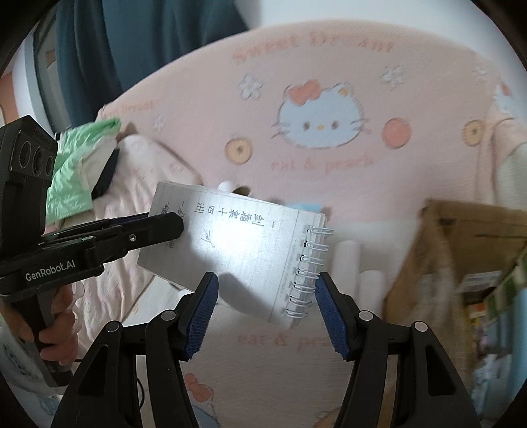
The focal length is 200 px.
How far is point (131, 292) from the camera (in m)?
0.348
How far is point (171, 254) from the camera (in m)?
0.136
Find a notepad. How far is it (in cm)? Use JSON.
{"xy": [243, 250], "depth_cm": 12.8}
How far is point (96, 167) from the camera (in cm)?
38.1
